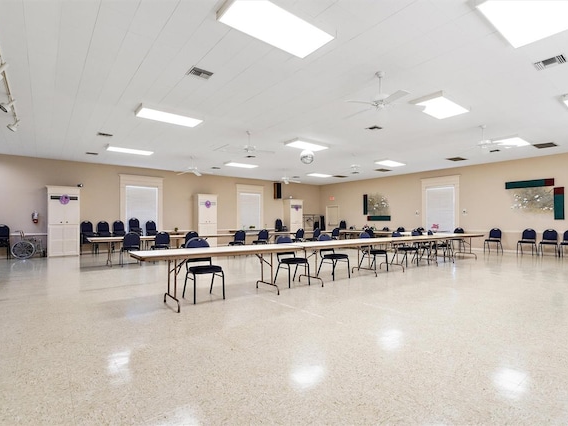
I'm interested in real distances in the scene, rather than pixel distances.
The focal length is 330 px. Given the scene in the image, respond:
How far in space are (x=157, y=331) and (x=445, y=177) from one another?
36.6 ft

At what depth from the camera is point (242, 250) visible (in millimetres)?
4983

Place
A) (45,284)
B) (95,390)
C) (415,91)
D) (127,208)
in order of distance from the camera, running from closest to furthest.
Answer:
(95,390)
(415,91)
(45,284)
(127,208)

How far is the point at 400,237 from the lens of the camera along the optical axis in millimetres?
7946

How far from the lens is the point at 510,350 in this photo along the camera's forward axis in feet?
8.74

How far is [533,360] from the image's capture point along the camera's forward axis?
2470 mm

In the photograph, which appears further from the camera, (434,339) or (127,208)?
(127,208)

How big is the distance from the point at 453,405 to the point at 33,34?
4.82 metres

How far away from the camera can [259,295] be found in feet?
15.6

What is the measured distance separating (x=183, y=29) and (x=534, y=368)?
13.6ft

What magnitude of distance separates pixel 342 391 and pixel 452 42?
349 cm

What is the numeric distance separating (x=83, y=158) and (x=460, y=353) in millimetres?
10827

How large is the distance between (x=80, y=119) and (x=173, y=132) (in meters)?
1.63

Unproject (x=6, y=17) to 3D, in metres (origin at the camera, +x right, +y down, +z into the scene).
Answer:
(-2.57, -1.81, 3.11)

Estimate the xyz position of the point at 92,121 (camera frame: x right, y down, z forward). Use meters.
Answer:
(-3.59, -1.72, 6.26)

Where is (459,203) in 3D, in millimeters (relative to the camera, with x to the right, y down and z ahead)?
(6136, -333, 11243)

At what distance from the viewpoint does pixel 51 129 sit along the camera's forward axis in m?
6.86

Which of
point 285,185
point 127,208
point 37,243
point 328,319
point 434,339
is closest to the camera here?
point 434,339

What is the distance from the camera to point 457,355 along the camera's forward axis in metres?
2.58

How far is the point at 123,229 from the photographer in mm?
10817

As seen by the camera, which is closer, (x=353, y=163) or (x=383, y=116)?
(x=383, y=116)

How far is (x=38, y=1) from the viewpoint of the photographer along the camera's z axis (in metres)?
2.87

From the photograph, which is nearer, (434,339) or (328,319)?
(434,339)
